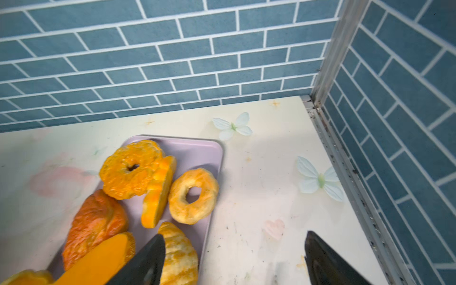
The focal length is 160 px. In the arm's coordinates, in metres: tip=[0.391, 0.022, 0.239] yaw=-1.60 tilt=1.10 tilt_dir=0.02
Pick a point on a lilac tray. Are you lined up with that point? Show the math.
Lilac tray: pixel (197, 153)
Where the gripper would land if lowered vertically: (242, 263)
Gap right in the picture ≈ -0.102 m
Gap up in the picture ≈ 0.213 m
Picture right, in the arm's axes = (cos(yaw), sin(yaw)) = (cos(-1.60), sin(-1.60)) = (-0.029, -1.000)
Picture up, in the arm's axes = (-sin(yaw), cos(yaw)) = (1.000, -0.029)
Move = gap right × picture right + gap up × picture up = -0.102 × (-0.029, -1.000) + 0.213 × (1.000, -0.029) = (0.216, 0.096) m
Goal = tip + move = (0.391, 0.022) + (0.216, 0.096) = (0.607, 0.118) m
Distance to move = √(0.216² + 0.096²) = 0.236 m
Lined up (within 0.02 m)? 0.236 ≥ 0.02, so no
